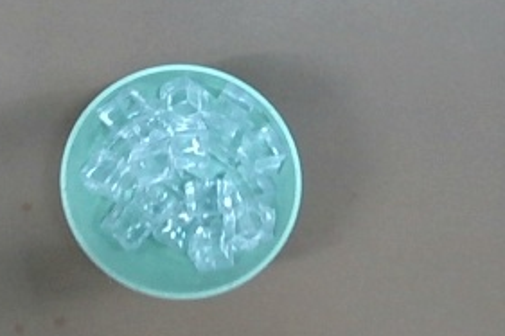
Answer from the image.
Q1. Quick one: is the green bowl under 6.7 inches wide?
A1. yep

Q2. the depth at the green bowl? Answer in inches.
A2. around 16.4 inches

